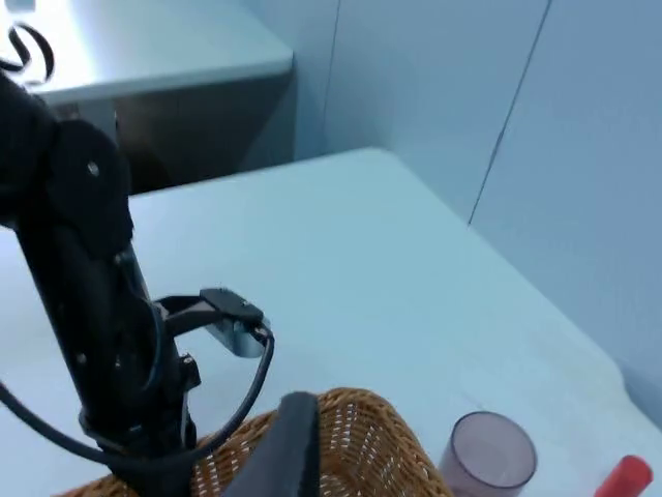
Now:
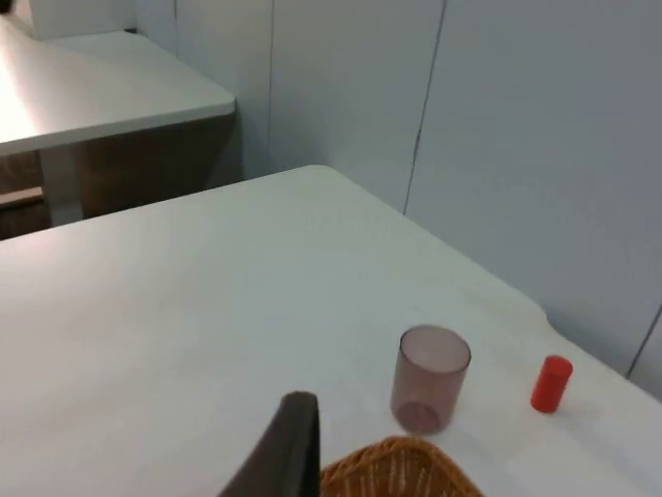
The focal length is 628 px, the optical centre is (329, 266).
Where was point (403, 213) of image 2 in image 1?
[469, 223]
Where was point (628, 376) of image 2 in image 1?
out of view
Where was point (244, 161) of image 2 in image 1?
[297, 122]
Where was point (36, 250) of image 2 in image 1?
hidden
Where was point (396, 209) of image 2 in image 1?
[461, 215]
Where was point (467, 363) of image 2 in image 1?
[530, 475]
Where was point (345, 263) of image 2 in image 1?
[396, 283]
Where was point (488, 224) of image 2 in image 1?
[569, 258]
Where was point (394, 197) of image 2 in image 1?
[460, 201]
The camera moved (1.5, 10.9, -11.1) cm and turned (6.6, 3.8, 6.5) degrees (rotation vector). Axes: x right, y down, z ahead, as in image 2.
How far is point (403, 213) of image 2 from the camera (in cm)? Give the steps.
Match in image 1: (469, 223)
Lens distortion: small
With the camera's turn undone = (469, 223) rotated by (-6.6, -3.8, -6.5) degrees = (424, 282)
Parallax in y = 282 - 213 = 69 px
Pixels from centre = 282 - 266 = 16 px
Depth = (focal length * move down - pixels from centre * move ahead) / parallax = (628 * 10.9 - 16 * (-11.1)) / 69 = (6845.2 - (-177.6)) / 69 = 7022.8 / 69 = 101.8 cm
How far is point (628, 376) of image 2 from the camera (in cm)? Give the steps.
Match in image 1: out of view, so can't triangulate
Depth by eye ~ 78.4 cm
